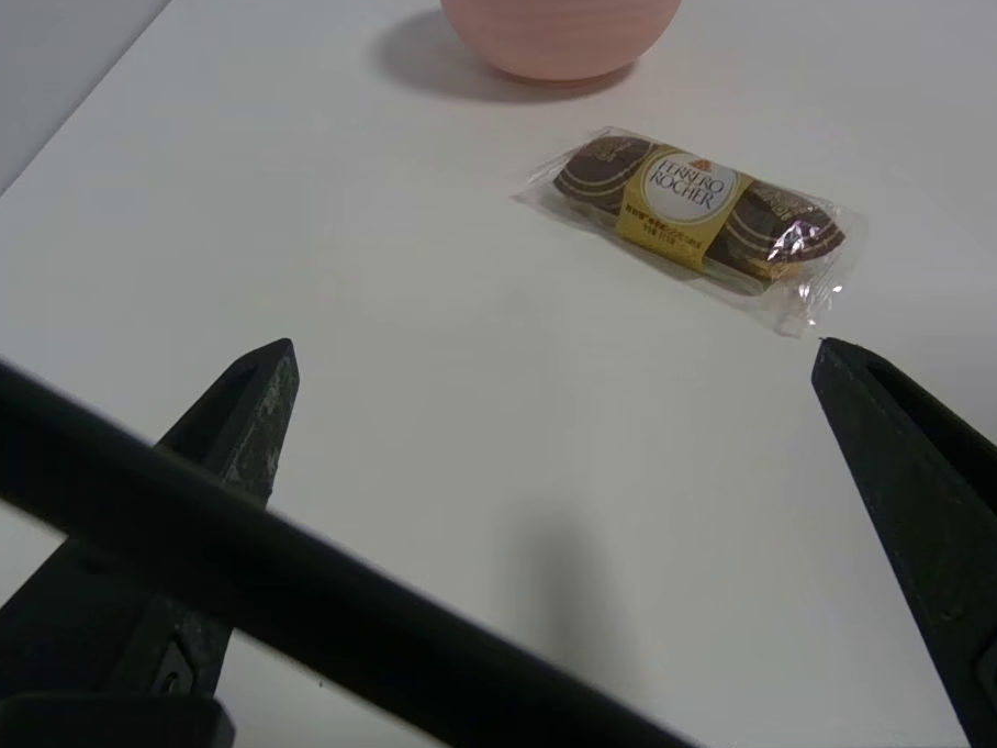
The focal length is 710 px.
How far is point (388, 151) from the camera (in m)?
0.35
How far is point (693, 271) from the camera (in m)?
0.28
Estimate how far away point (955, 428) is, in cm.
9.5
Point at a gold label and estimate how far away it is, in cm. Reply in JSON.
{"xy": [682, 192], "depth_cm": 27.0}
